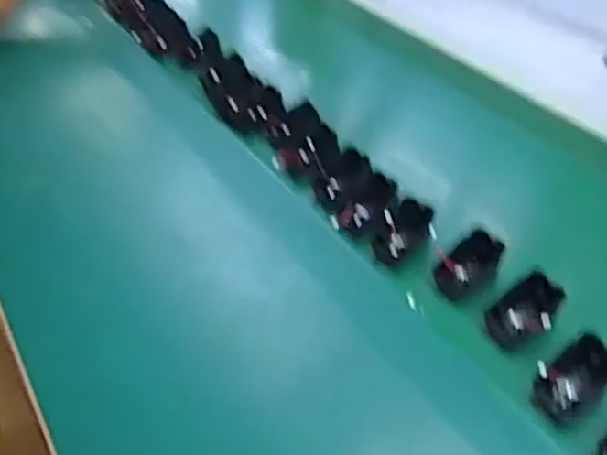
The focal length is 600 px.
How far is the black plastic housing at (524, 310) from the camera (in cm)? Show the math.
Opposite edges: (494, 341), (559, 286)
True size ≈ 7.5 cm
Size in pixels = √((559 − 494)² + (341 − 286)²) = 85 px
Depth = focal length × true size / size in pixels = 600 × 7.5 / 85 = 52.9 cm
